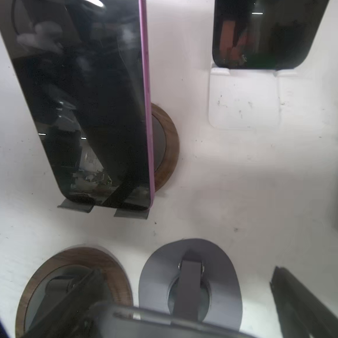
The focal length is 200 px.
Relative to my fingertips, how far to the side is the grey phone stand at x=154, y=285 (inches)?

1.2 left

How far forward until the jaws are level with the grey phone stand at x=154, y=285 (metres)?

0.043

